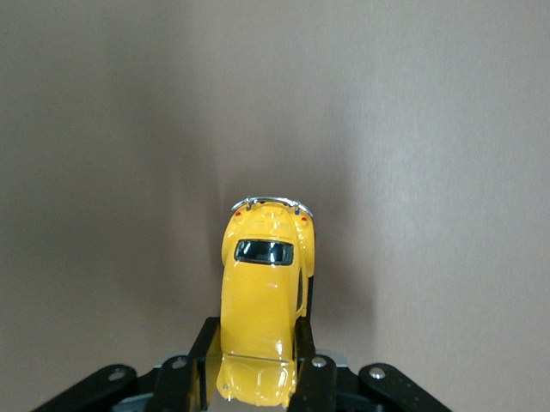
* **depth of the point at <79, 362>:** 19.7 centimetres
* **the yellow beetle car located at <262, 287> / the point at <534, 58> distance:** 15.9 centimetres
* **further back: the point at <94, 167> or the yellow beetle car located at <262, 287>:** The point at <94, 167>
* **the point at <471, 347> depth value:** 16.4 centimetres
* **distance camera to the point at <534, 58>:** 14.8 centimetres
* **the point at <475, 112> camera distance:** 15.4 centimetres
* **the point at <252, 154> distance to camera:** 17.0 centimetres
